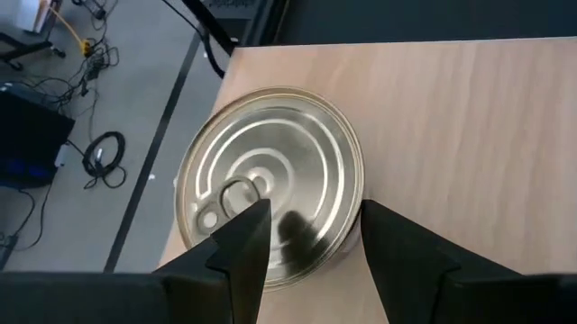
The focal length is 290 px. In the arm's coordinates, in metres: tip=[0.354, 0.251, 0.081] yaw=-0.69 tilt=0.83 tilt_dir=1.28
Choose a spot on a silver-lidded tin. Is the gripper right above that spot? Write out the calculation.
Silver-lidded tin: at (275, 148)
Going straight down, the gripper lands at: (317, 215)
Gap right in the picture ≈ -0.014 m
Gap up in the picture ≈ 0.027 m
Picture right, in the arm's axes = (cos(yaw), sin(yaw)) = (cos(-0.69), sin(-0.69)) = (0.771, -0.637)
Picture up, in the arm's axes = (-sin(yaw), cos(yaw)) = (0.637, 0.771)
Move = gap right × picture right + gap up × picture up = -0.014 × (0.771, -0.637) + 0.027 × (0.637, 0.771) = (0.006, 0.030) m
New position = tip + move = (0.354, 0.251) + (0.006, 0.030) = (0.360, 0.281) m
Length of the move = √(0.006² + 0.030²) = 0.031 m
Lined up (within 0.02 m)? 0.031 ≥ 0.02, so no
